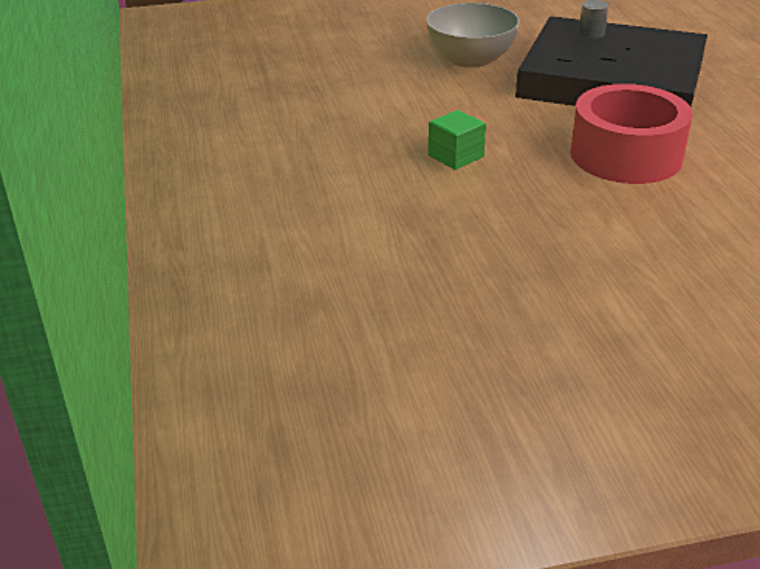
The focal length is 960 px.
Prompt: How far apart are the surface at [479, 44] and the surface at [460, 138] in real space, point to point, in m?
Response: 0.20

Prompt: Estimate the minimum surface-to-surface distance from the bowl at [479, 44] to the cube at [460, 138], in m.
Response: 0.15

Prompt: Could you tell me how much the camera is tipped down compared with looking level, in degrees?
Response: 37

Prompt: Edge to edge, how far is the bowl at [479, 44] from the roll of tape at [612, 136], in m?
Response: 0.16

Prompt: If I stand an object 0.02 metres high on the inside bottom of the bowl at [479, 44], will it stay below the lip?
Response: yes

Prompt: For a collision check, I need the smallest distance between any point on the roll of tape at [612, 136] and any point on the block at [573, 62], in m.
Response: 0.04

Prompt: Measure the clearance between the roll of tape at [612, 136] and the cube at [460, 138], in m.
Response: 0.08

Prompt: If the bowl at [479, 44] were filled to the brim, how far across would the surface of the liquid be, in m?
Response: 0.10

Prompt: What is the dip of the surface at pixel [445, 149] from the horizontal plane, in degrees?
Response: 90

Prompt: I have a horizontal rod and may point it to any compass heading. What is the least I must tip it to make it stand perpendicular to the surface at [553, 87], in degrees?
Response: 0

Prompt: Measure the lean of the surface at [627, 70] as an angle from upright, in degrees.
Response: 90

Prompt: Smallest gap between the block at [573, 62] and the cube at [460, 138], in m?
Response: 0.12

